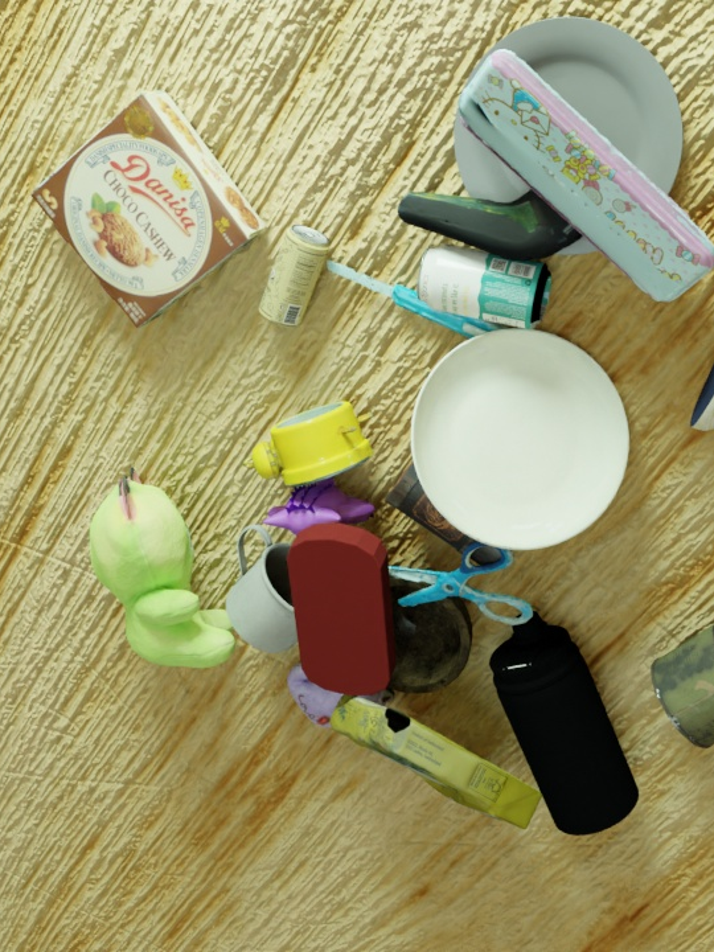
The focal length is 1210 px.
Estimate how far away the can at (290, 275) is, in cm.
102.4
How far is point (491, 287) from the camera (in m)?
0.955
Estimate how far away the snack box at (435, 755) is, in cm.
111.1
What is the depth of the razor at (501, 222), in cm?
95.0
